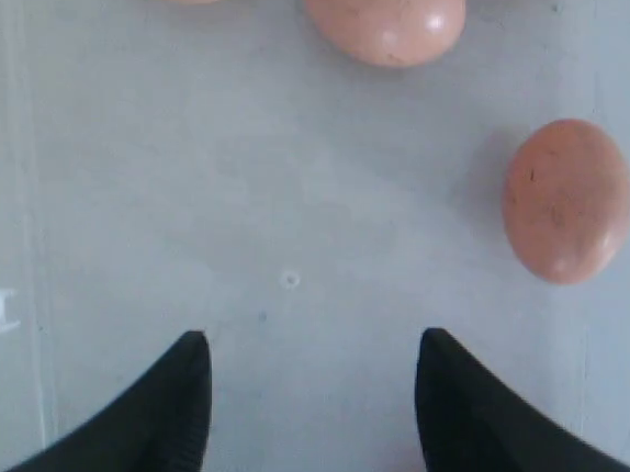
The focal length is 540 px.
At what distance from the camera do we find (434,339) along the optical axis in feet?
0.363

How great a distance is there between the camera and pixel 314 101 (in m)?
0.216

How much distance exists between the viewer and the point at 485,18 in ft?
0.704

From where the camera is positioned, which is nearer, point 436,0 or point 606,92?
point 436,0

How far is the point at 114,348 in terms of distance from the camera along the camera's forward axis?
0.227 metres

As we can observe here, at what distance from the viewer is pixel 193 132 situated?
0.709 ft

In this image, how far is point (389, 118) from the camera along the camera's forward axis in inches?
8.60

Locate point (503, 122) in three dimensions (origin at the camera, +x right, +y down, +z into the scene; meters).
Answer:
(0.077, -0.046, 0.220)

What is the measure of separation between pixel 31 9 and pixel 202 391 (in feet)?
0.583

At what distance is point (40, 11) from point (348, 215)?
14.3 centimetres

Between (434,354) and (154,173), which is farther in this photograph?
(154,173)

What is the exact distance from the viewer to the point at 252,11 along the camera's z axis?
0.692 feet

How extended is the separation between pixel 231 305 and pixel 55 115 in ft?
0.335

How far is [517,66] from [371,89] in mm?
59

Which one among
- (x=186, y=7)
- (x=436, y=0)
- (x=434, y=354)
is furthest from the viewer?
(x=186, y=7)

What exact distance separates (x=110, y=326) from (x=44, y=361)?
31mm

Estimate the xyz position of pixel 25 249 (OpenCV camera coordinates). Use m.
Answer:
(-0.116, 0.005, 0.220)

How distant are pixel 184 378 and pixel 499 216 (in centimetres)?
16.7

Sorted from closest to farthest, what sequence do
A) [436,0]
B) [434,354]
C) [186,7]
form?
[434,354] < [436,0] < [186,7]

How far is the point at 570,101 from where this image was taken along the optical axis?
0.721 feet

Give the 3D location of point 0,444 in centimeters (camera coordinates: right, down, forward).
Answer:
(-13.1, 8.7, 23.0)

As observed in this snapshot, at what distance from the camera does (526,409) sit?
0.086m

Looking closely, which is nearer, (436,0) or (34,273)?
(436,0)
